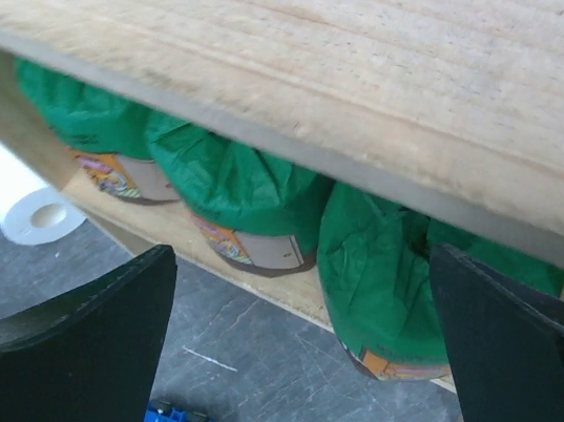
[request] Am I, at my fingertips, closer than 100 mm to the green roll at (x=378, y=236)? Return a boolean.
[reply] true
[request] Which direction and how far sideways to align the fingertips with the green-wrapped roll at (x=254, y=196)?
[reply] left 24 mm
[request] Left or right: where is the shelf board at (x=159, y=223) relative to the jaws?
[reply] left
[request] how far ahead of the gripper tips is the shelf board at (x=159, y=223) along its axis
[reply] approx. 124 mm
[request] Please tell me the depth of the green-wrapped roll at (x=254, y=196) as seen from the camera.
[reply] approx. 217 mm
